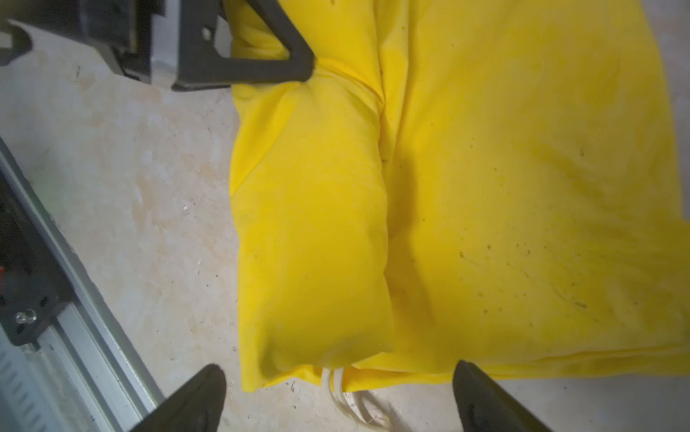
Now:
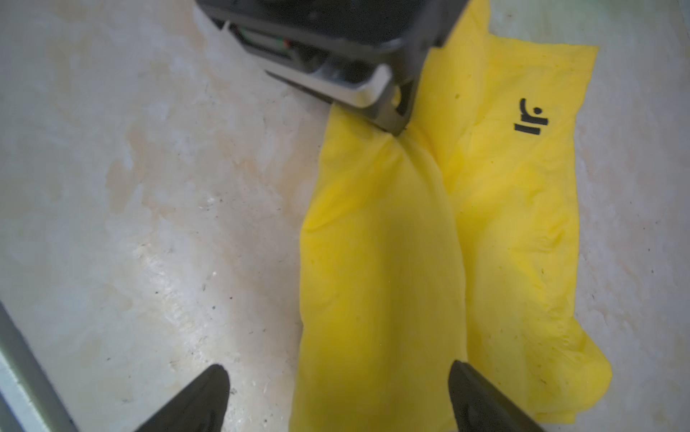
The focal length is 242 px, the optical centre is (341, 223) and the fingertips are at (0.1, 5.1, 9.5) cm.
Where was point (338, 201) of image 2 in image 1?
[245, 159]
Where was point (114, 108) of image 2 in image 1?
[126, 168]
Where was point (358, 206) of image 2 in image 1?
[262, 156]
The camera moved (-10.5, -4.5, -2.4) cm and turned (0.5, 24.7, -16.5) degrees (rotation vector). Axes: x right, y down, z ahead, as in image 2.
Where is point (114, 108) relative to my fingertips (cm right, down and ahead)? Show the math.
In image 1: (126, 168)
Lens distortion: small
Corrected for the turn = (126, 168) rotated by (-0.5, -24.7, 16.5) degrees = (-144, 0)
Disparity in x = -144 − 114 = -258 px
Pixels from centre = -144 − 341 = -485 px
Depth = (focal length × move right − pixels from centre × move ahead) / disparity = (242 × (-10.5) − (-485) × (-2.4)) / (-258) = (-2541 − 1164) / (-258) = -3705 / (-258) = 14.4 cm
Right of the camera ≈ -13.5 cm
Down from the camera ≈ -6.4 cm
From the fingertips = (right, down, depth) − fingertips = (-13.5, -6.4, 14.4) − (0.1, 5.1, 9.5) = (-13.6, -11.5, 4.9) cm
Would the fingertips close on that exact spot? no
